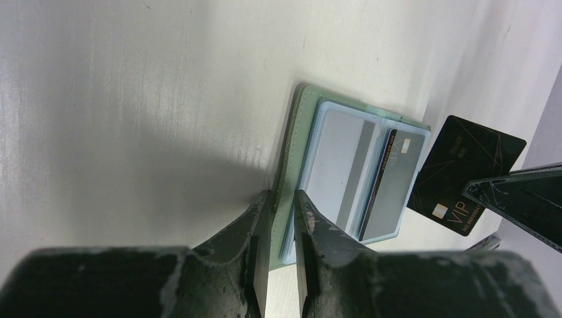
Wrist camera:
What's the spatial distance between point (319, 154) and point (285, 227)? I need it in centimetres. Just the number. 4.5
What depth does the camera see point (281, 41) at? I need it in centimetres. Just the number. 12.9
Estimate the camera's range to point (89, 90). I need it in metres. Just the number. 0.089
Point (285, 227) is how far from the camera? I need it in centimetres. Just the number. 15.9
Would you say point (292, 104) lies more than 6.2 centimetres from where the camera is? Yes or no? yes
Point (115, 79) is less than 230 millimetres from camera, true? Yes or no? yes
